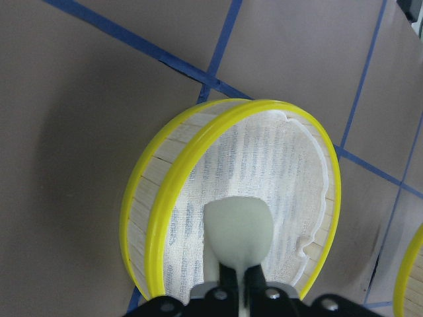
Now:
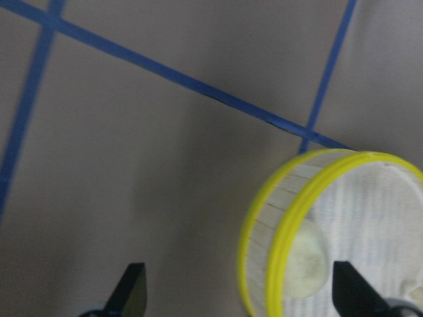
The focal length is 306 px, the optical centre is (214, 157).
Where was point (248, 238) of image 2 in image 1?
[132, 197]
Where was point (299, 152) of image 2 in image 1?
[199, 100]
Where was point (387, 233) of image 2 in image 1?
[286, 190]
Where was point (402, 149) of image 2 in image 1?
[305, 106]
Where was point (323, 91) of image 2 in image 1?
[227, 30]
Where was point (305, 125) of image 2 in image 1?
[206, 70]
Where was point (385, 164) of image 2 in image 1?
[288, 117]
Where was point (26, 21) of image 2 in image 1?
out of view
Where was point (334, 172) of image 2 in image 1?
[229, 119]
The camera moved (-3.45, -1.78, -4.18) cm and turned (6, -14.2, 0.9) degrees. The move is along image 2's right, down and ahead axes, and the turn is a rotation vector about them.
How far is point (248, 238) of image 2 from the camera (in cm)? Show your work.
Match in image 1: (132, 197)
Lens distortion: small
Corrected for the turn = (132, 197) rotated by (-6, 14.2, -0.9) degrees = (210, 229)
Parallax in x = 210 - 248 = -38 px
Pixels from centre = 210 - 214 = -4 px
Depth = (focal length · move right - pixels from centre · move ahead) / parallax = (306 · (-3.45) - (-4) · (-4.18)) / (-38) = (-1055.7 - 16.72) / (-38) = -1072.42 / (-38) = 28.2 cm
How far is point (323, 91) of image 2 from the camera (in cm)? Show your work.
Match in image 1: (227, 30)
Lens distortion: small
Corrected for the turn = (227, 30) rotated by (-6, 14.2, -0.9) degrees = (302, 61)
Parallax in y = 61 - 91 = -30 px
Pixels from centre = 61 - 157 = -96 px
Depth = (focal length · move down - pixels from centre · move ahead) / parallax = (306 · (-1.78) - (-96) · (-4.18)) / (-30) = (-544.68 - 401.28) / (-30) = -945.96 / (-30) = 31.5 cm
